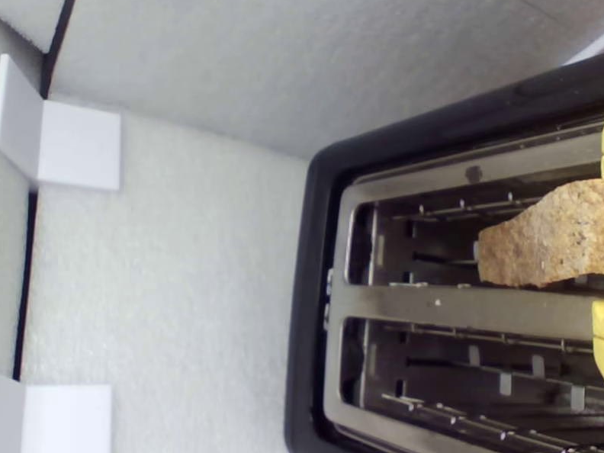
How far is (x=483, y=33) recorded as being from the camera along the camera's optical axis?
0.511 m

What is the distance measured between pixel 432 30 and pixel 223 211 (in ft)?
0.785

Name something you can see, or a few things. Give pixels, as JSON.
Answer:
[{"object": "toaster", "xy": [475, 310]}, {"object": "bread", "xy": [589, 232]}]

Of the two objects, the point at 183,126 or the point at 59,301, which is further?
the point at 183,126

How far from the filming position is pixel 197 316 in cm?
44.7

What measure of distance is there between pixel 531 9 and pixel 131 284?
1.306ft

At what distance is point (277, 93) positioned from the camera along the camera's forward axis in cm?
54.9

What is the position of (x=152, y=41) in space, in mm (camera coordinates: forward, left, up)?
(477, 123, 152)

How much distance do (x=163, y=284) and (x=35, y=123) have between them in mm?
154

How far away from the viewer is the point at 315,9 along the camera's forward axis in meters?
0.468

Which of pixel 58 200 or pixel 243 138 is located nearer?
pixel 58 200

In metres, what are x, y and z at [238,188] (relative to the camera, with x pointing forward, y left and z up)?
(0.524, 0.059, 0.035)

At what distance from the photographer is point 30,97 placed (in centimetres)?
44.0

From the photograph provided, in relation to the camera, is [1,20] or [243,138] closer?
[1,20]

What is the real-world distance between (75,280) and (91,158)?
10.3 centimetres

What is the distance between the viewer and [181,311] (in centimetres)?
44.0

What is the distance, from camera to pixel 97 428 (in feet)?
1.217

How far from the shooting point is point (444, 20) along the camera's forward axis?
493mm
